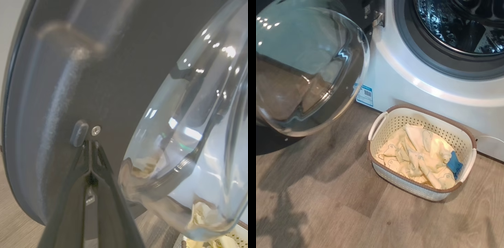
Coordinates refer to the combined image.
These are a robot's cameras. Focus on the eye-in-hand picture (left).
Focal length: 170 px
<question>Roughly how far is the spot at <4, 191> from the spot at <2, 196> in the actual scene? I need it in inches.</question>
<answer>0.7 in</answer>
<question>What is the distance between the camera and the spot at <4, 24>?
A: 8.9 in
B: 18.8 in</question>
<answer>B</answer>
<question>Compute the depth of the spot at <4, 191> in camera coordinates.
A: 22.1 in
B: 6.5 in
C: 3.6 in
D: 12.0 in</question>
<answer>A</answer>
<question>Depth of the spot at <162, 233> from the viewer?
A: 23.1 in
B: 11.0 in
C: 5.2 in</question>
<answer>A</answer>
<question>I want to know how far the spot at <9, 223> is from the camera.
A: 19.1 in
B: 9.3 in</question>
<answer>A</answer>
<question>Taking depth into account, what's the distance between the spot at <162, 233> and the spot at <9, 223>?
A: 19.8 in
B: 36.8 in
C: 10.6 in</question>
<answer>A</answer>
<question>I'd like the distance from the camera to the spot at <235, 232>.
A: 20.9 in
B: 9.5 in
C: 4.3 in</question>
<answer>A</answer>
